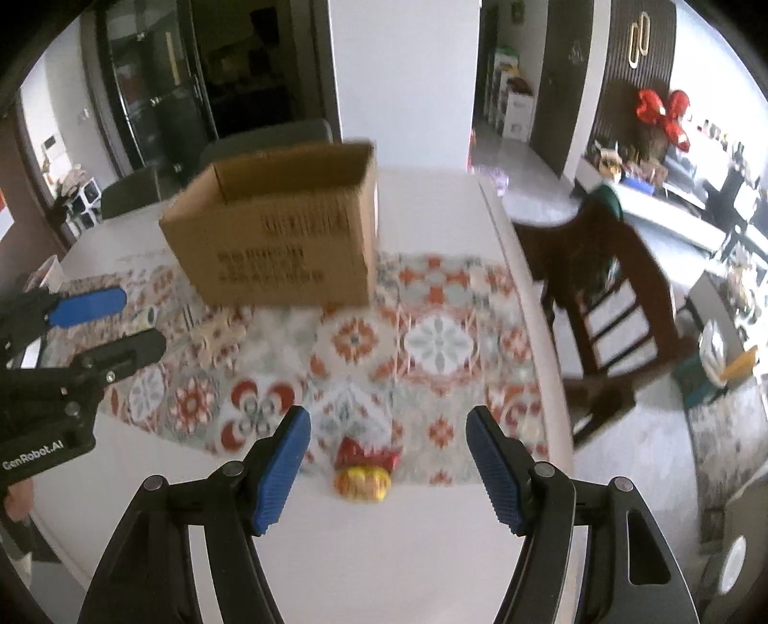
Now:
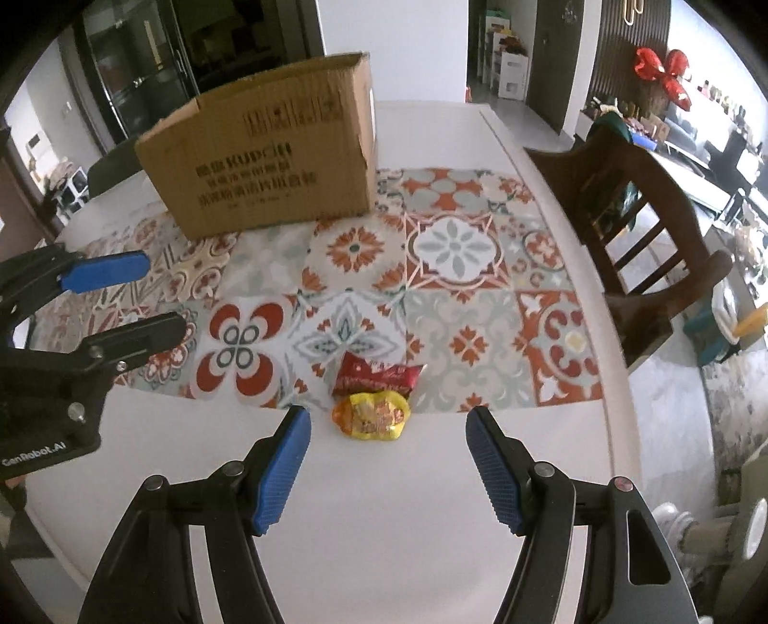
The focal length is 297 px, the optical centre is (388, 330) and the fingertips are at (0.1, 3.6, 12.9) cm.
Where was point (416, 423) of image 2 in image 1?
[395, 492]
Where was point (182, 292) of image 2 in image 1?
[203, 357]
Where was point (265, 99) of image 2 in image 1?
[281, 208]
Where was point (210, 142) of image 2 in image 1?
[231, 235]
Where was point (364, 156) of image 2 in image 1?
[365, 262]
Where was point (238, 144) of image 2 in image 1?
[256, 241]
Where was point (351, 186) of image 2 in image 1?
[353, 285]
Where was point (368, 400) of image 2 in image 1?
[361, 472]
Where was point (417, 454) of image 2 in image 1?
[396, 514]
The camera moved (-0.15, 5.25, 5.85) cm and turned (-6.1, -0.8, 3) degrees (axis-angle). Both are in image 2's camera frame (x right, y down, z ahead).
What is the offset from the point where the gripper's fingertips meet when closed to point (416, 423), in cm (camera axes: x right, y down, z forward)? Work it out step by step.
In image 1: (395, 492)
Lens distortion: too large to triangulate
Estimated depth ≈ 18.4 cm
Right of the camera ≈ 1.8 cm
Down from the camera ≈ 6.0 cm
Offset = (right, down, depth) − fingertips = (1.8, 6.0, 18.4) − (0.1, 3.6, 12.9) = (1.7, 2.4, 5.5) cm
If I closed now, would that point be between the fingertips? no
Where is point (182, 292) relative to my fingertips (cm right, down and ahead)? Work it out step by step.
In image 1: (203, 357)
Lens distortion: too large to triangulate
Estimated depth ≈ 25.7 cm
Right of the camera ≈ -21.8 cm
Down from the camera ≈ -4.1 cm
Offset = (right, down, depth) − fingertips = (-21.8, -4.1, 25.7) − (0.1, 3.6, 12.9) = (-21.9, -7.7, 12.8) cm
If I closed now, would that point be between the fingertips? no
